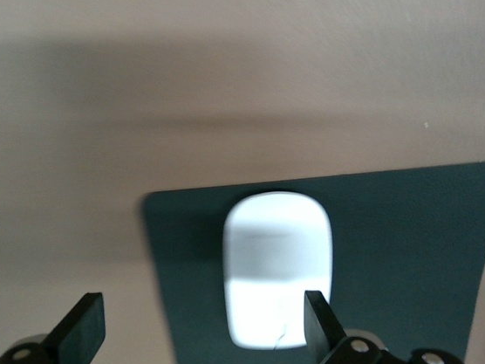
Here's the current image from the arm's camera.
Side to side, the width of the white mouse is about 66 mm.
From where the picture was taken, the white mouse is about 201 mm away.
